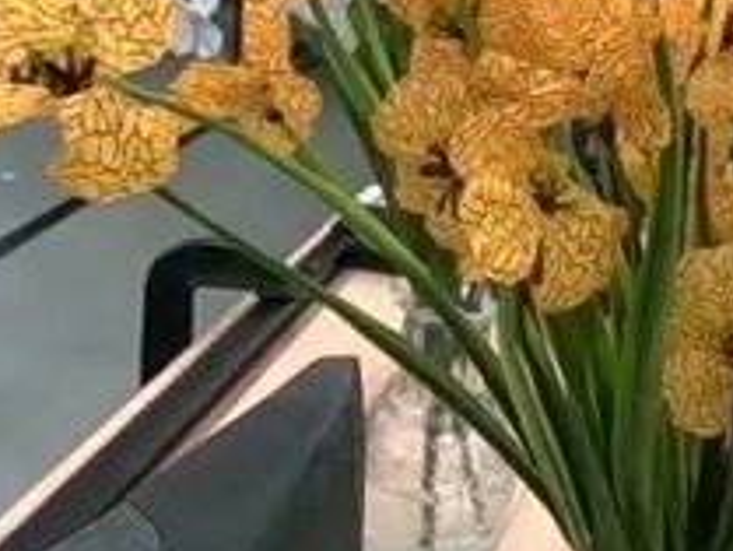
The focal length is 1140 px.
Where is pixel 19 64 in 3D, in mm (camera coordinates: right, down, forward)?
(-45, -28, 152)

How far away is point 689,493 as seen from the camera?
208 mm

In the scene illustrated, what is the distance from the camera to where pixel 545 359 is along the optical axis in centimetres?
20.4

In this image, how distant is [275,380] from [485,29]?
0.499 m

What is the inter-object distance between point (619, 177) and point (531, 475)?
72 mm

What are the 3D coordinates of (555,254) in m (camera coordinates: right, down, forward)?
(0.030, -0.003, 0.178)

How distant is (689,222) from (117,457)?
0.425m

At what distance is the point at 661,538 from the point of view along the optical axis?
21.5 cm

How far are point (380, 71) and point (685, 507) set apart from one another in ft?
0.320

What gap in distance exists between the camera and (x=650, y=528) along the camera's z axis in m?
0.214

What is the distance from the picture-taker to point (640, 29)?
165 mm

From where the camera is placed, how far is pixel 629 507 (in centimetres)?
21.4

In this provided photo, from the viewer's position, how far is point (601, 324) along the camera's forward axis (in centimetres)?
19.2

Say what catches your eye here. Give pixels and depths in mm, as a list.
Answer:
- yellow flowers (720, 33): 167 mm

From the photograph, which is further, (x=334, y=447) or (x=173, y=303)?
(x=173, y=303)

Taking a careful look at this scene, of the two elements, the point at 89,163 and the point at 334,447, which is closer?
the point at 334,447

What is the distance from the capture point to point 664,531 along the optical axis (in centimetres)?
21.4
